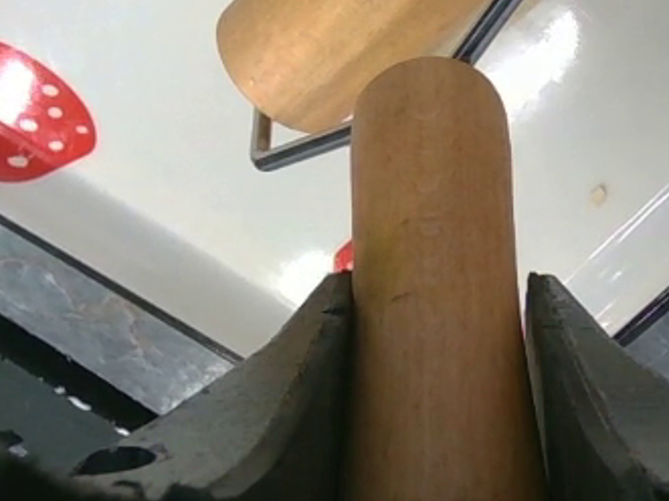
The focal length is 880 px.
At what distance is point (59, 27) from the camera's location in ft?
0.859

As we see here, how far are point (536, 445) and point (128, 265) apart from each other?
0.219m

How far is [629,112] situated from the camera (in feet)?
0.751

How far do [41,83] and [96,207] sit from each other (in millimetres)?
45

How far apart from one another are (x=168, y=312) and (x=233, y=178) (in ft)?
0.222

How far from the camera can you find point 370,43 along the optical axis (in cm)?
19.2

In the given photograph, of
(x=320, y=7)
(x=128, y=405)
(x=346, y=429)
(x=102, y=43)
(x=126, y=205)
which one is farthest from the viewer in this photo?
(x=128, y=405)

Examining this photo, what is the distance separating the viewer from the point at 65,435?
37.9 cm

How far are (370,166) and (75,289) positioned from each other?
0.210 metres

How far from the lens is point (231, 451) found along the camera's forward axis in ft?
0.259

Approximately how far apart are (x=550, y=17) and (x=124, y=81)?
12.8cm

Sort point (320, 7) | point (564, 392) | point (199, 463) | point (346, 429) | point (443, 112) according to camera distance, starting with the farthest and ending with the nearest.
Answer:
point (320, 7)
point (443, 112)
point (346, 429)
point (564, 392)
point (199, 463)

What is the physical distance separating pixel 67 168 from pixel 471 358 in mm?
206

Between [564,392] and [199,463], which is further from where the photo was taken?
[564,392]

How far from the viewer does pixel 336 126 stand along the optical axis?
0.213m

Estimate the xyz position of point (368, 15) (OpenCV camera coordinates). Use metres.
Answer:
(0.008, -0.051, 0.188)

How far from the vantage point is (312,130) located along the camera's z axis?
21.5 centimetres

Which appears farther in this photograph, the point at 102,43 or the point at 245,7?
the point at 102,43

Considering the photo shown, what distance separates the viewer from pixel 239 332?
1.043 ft

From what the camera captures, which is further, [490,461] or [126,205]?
[126,205]

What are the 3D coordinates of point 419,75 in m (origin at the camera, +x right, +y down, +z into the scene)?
(0.015, -0.030, 0.149)

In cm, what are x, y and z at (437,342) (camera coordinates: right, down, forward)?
(1.5, 1.3, 12.1)

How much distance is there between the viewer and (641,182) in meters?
0.241
